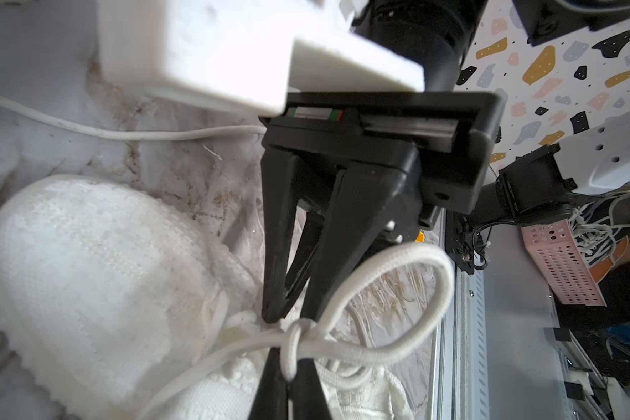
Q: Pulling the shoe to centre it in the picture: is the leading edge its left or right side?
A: right
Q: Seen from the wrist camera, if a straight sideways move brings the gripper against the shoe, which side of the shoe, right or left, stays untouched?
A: left
